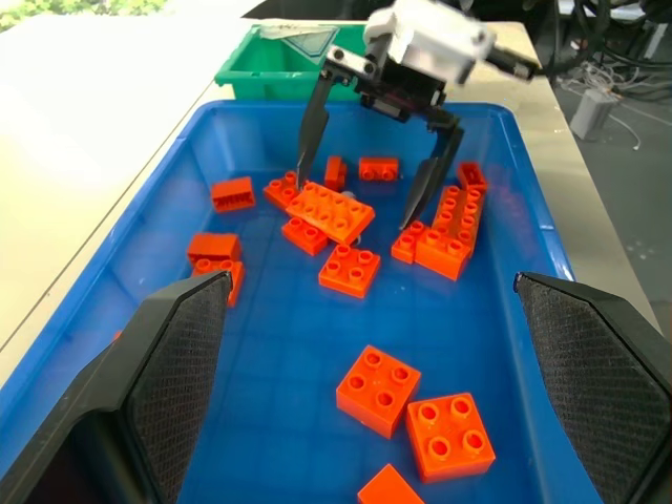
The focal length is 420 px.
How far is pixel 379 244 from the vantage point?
28.0 centimetres

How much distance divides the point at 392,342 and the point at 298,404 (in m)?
0.060

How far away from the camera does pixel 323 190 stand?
0.291m

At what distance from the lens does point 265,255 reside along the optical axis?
0.911 ft

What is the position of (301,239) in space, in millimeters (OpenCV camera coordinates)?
(-23, -10, 276)

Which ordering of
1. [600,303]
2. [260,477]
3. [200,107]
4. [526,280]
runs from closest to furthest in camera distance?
1. [600,303]
2. [526,280]
3. [260,477]
4. [200,107]

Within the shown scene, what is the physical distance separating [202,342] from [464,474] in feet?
0.489

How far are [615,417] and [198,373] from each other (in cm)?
7.2

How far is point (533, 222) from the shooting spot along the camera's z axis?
0.699ft

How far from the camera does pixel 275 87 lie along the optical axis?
0.314 m

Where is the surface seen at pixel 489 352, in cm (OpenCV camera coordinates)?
(8.2, 5.2, 22.2)

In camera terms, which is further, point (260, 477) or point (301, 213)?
point (301, 213)

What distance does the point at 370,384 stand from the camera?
196 mm

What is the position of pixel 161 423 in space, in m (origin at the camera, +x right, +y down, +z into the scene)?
(-0.027, 0.026, 0.063)

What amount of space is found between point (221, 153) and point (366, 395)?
0.739ft

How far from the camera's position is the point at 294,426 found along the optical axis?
0.200 meters

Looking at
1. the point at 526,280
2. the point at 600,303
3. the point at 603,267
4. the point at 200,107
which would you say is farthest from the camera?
the point at 200,107

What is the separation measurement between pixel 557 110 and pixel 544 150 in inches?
3.50

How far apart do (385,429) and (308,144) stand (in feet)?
0.563

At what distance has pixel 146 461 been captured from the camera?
0.060m

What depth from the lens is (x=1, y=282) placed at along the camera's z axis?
0.898 feet

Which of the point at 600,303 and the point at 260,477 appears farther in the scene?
the point at 260,477

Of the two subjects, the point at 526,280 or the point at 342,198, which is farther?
the point at 342,198
